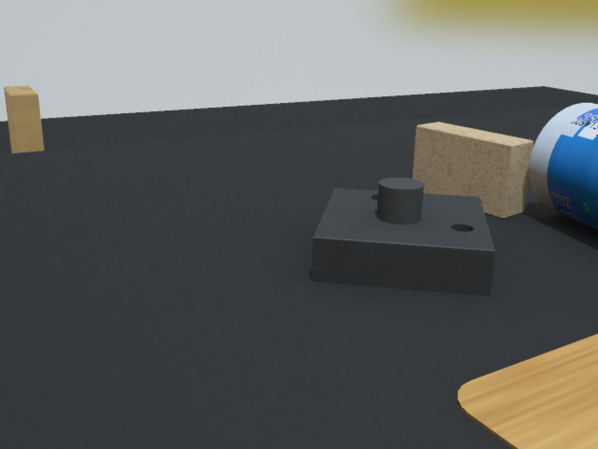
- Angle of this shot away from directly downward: 71°
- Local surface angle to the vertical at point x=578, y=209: 32°
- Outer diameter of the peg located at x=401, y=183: 2 centimetres
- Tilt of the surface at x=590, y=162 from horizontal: 71°
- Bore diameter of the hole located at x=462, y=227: 1 centimetre
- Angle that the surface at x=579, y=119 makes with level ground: 33°
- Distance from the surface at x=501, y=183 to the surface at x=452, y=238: 10 centimetres
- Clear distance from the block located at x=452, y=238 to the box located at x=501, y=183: 3 centimetres
